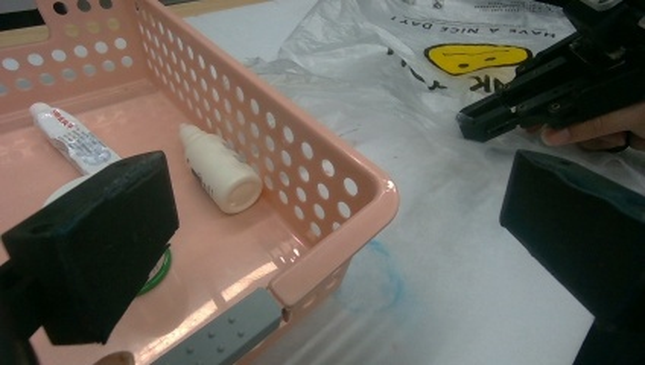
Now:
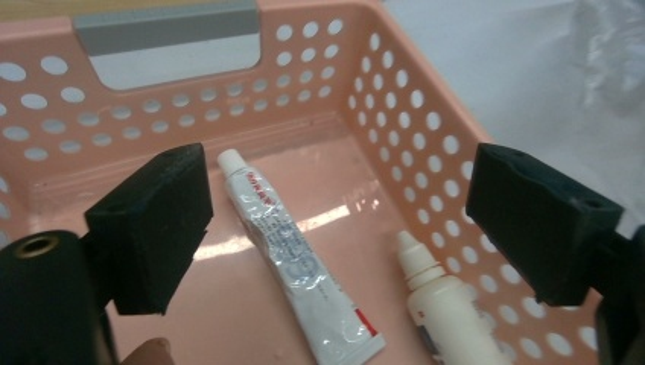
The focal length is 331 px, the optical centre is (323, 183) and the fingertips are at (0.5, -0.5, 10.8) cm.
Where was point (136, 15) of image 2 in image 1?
out of view
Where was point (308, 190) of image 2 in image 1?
[120, 126]
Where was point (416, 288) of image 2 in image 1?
[186, 148]
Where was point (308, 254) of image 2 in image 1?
[101, 148]
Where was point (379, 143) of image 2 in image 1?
[176, 89]
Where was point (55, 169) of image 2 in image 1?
out of view
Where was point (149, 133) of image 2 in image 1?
out of view
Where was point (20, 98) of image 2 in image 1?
out of view
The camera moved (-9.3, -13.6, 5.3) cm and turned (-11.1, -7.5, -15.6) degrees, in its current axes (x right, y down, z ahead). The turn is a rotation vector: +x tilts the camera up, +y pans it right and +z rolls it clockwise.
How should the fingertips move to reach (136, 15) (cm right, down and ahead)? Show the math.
In image 1: out of view, so can't triangulate
Depth by eye ≈ 14.2 cm
Right of the camera = (x - centre x) * depth / focal length = (136 - 323) * 14.2 / 331 = -8.0 cm
Down from the camera = (y - centre y) * depth / focal length = (15 - 183) * 14.2 / 331 = -7.2 cm
From the fingertips = (right, down, depth) - fingertips = (-8.0, -7.2, 14.2) - (0.5, -0.5, 10.8) = (-8.5, -6.7, 3.4) cm
Between the fingers? no
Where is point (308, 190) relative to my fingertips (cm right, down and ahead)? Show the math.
In image 1: (120, 126)
Lens distortion: small
Corrected for the turn = (120, 126) rotated by (11.1, 7.5, 15.6) degrees = (195, 16)
Shift in y = 16 - 190 = -174 px
Pixels from centre = 16 - 183 = -167 px
Depth = (focal length * move down - pixels from centre * move ahead) / shift = (331 * (-13.6) - (-167) * 5.3) / (-174) = (-4501.6 - (-885.1)) / (-174) = -3616.5 / (-174) = 20.8 cm
Right of the camera = (x - centre x) * depth / focal length = (308 - 323) * 20.8 / 331 = -0.9 cm
Down from the camera = (y - centre y) * depth / focal length = (190 - 183) * 20.8 / 331 = 0.4 cm
From the fingertips = (right, down, depth) - fingertips = (-0.9, 0.4, 20.8) - (0.5, -0.5, 10.8) = (-1.4, 0.9, 10.0) cm
Between the fingers? no
